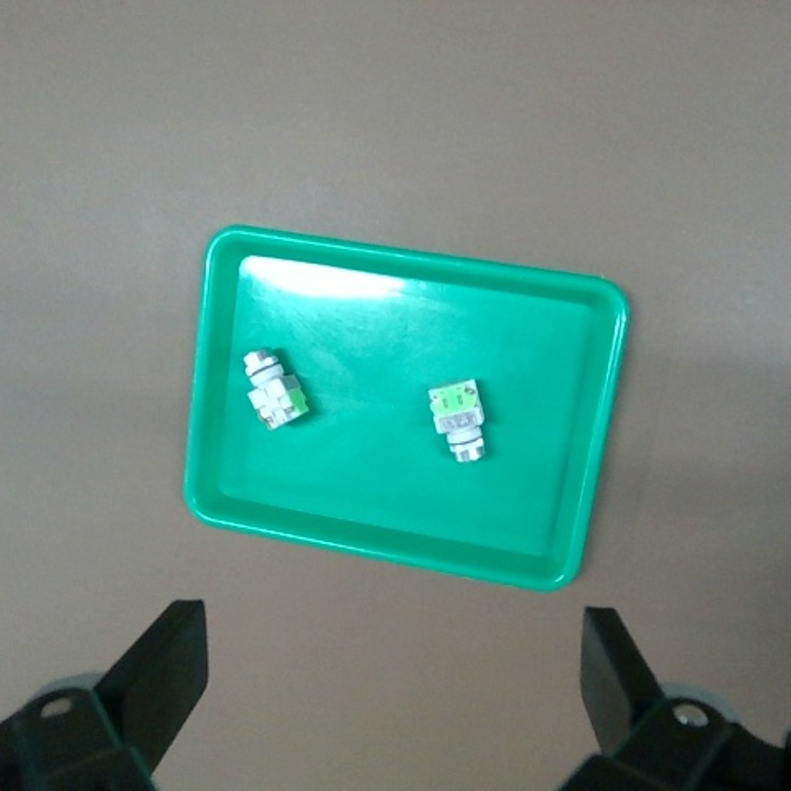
the green tray at 373,325 camera distance - 52.9 cm
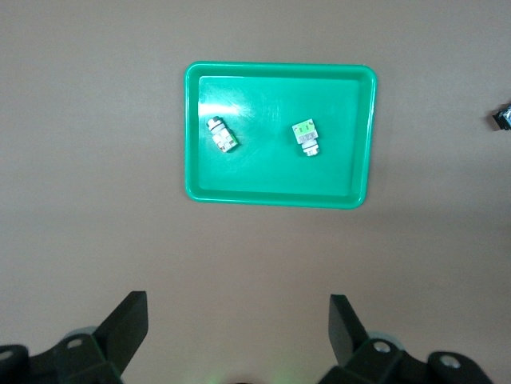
the green tray at 259,99 camera distance - 57.1 cm
